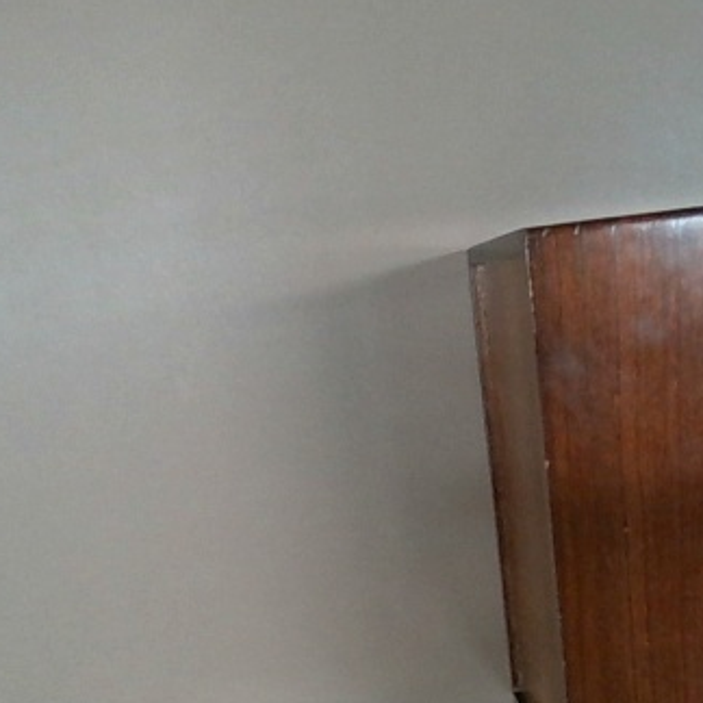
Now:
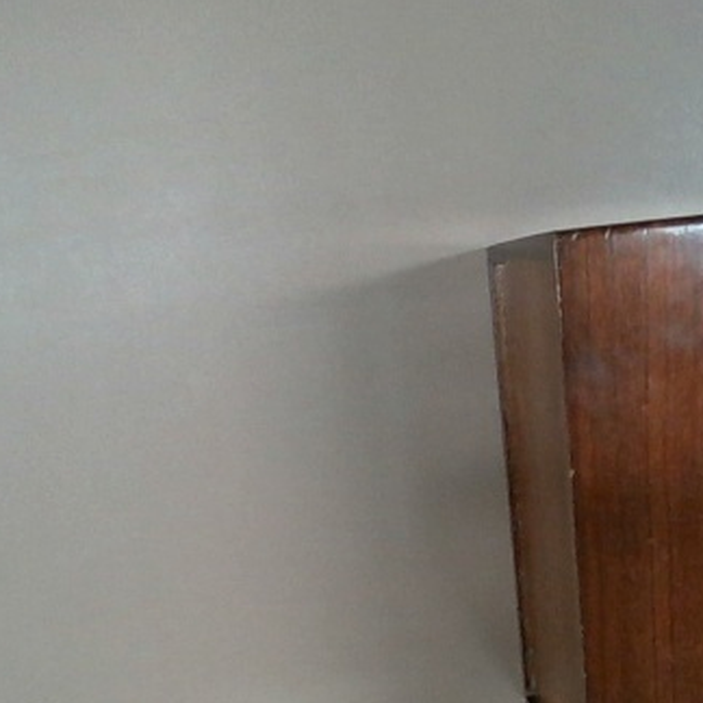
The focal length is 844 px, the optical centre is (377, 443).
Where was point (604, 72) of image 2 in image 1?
[579, 77]
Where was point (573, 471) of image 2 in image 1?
[549, 462]
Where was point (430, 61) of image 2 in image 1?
[409, 69]
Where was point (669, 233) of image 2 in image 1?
[636, 228]
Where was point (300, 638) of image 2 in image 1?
[289, 638]
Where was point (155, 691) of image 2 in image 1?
[146, 692]
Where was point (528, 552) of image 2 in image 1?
[511, 547]
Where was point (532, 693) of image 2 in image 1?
[520, 688]
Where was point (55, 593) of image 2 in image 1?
[46, 596]
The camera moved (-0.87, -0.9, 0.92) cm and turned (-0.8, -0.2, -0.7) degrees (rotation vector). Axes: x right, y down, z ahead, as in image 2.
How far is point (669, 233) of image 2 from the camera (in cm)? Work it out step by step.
Match in image 1: (636, 228)
Lens distortion: small
With the camera's turn undone = (636, 228) rotated by (0.8, 0.2, 0.7) degrees = (643, 218)
Disparity in x = 643 − 669 = -26 px
Pixels from centre = 643 − 377 = 266 px
Depth = (focal length × move right − pixels from centre × move ahead) / disparity = (844 × (-0.87) − 266 × 0.92) / (-26) = (-734.28 − 244.72) / (-26) = -979 / (-26) = 37.7 cm
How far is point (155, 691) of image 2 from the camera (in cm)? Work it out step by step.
Match in image 1: (146, 692)
Lens distortion: small
With the camera's turn undone = (146, 692) rotated by (0.8, 0.2, 0.7) degrees = (147, 676)
Disparity in y = 676 − 691 = -15 px
Pixels from centre = 676 − 443 = 233 px
Depth = (focal length × move down − pixels from centre × move ahead) / disparity = (844 × (-0.9) − 233 × 0.92) / (-15) = (-759.6 − 214.36) / (-15) = -973.96 / (-15) = 64.9 cm
